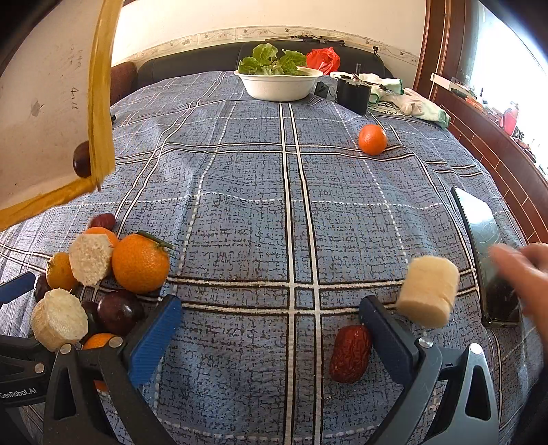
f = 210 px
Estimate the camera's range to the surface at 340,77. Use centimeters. Approximately 26 centimeters.
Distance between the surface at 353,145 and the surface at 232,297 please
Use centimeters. Best guess: 20 centimeters.
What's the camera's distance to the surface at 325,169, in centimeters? Roughly 18 centimeters from the viewpoint.
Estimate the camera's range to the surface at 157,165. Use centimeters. Looks like 19 centimeters.
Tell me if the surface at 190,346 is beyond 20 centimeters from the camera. No.
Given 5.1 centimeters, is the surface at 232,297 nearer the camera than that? No.
